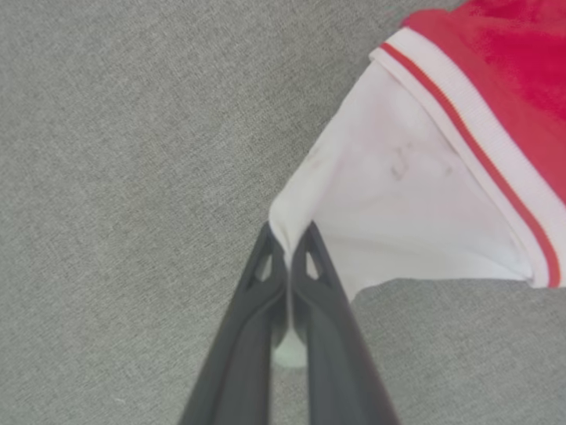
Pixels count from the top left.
Depth-wise, how much farther is the point at (137, 225) than the point at (298, 20) in inches? No need to be exact. Just the number.
1
Could you estimate how far the point at (16, 379) is from the camera in inches? No need to be exact. Just the number.
9
How distant is the point at (142, 417) from the point at (137, 225) in inches? No need to be exact. Just the number.
4
does the camera sit more than 10 in from the point at (396, 86)
(yes/no)
no
